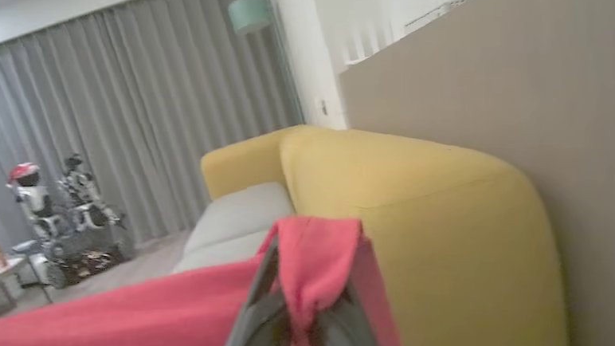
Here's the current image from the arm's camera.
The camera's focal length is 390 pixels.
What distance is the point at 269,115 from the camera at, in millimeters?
3739 millimeters

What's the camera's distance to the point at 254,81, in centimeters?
370 centimeters

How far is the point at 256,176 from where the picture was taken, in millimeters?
2890 millimeters

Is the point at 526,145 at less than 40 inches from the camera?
Yes

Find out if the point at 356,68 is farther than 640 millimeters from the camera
Yes

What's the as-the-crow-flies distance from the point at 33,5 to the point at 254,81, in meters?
1.98 meters

